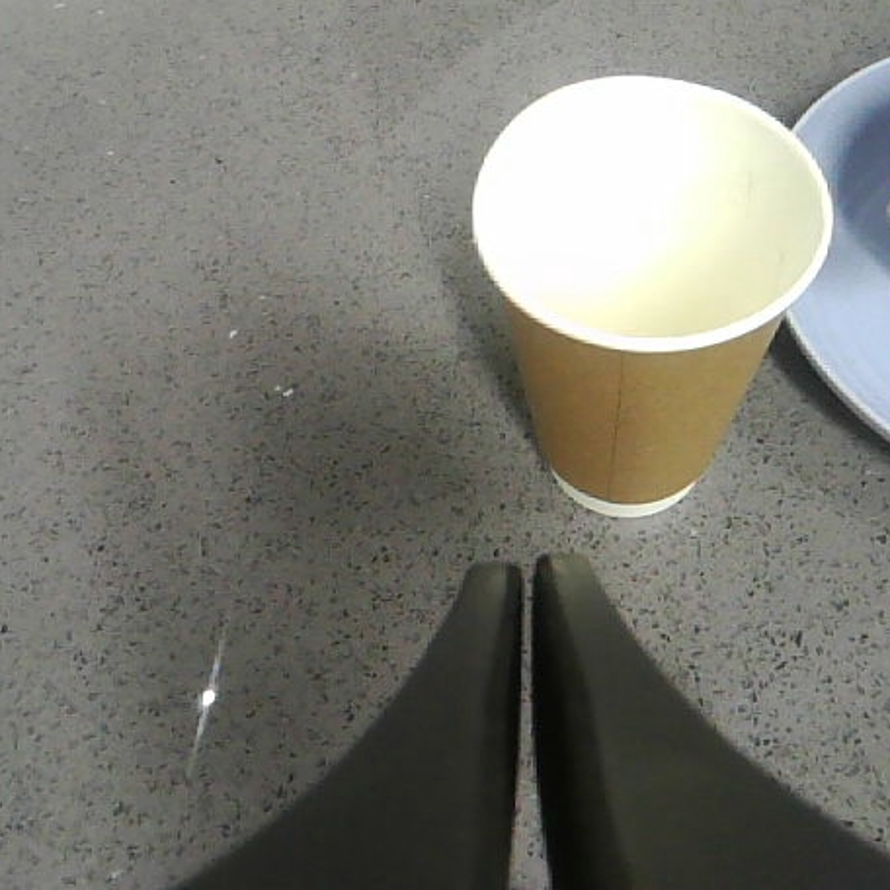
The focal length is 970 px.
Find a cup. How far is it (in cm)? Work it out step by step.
Position in the image: (652, 217)
Endpoints: (534, 421), (719, 93)
Size in the image = sqrt((719 - 534)^2 + (421 - 93)^2) = 377 px
True size: about 10.6 cm
Depth = focal length * true size / size in the image = 970 * 10.6 / 377 = 27.3 cm
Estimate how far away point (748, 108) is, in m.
0.254
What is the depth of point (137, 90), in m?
0.464
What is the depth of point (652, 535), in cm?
32.9
